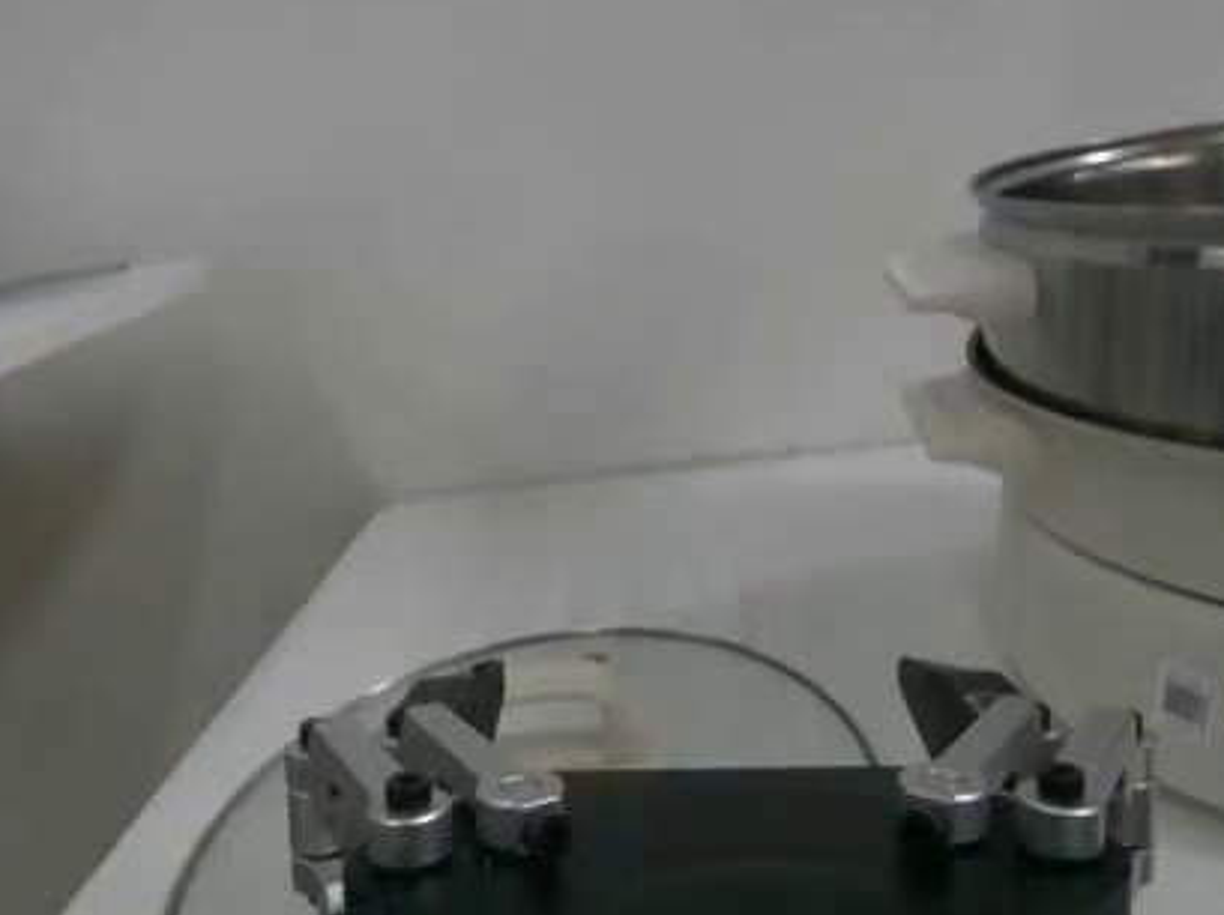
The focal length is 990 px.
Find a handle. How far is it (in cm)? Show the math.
Location: (965, 282)
Edge pixels: (890, 279), (1033, 279)
Apparent size = 1033 - 890 = 143 px
Real size: about 5.4 cm
Distance from the camera = focal length * real size / apparent size = 990 * 5.4 / 143 = 37.4 cm
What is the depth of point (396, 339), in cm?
72.8
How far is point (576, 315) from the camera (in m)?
0.72
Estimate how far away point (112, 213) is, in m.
0.70
